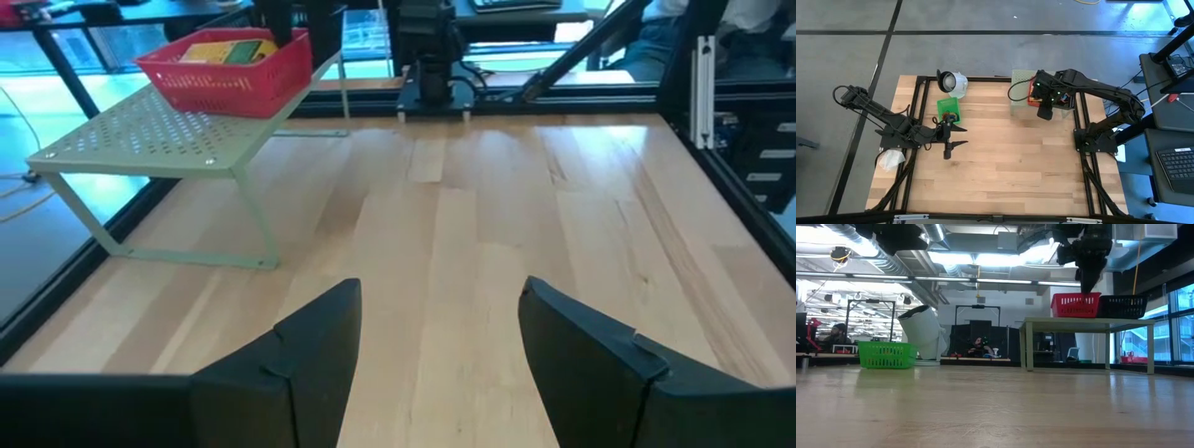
Q1. In the wrist image, what vertical offset does the crayon boxes at [230, 49] have from the end effector's pointing axis?
a. 86mm down b. 86mm up
A1. b

Q2. What's the approach-axis offset to the crayon boxes at [230, 49] from the fingertips?
a. 182mm b. 637mm c. 341mm d. 1191mm
A2. c

Q3. is the crayon boxes at [230, 49] left of the jaws
a. No b. Yes
A3. b

